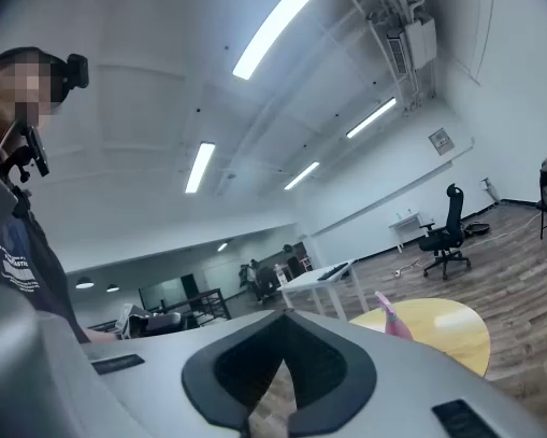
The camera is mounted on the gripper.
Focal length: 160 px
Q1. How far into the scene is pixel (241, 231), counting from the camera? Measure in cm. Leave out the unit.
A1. 495.5

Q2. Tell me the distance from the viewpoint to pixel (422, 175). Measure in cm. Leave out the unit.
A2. 334.4

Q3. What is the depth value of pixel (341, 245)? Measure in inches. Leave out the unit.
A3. 212.8

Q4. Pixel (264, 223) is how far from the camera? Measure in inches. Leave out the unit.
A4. 220.2

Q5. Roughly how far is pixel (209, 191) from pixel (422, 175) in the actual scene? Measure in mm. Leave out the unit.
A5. 5983

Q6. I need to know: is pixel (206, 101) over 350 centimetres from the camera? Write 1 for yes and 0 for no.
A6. 0

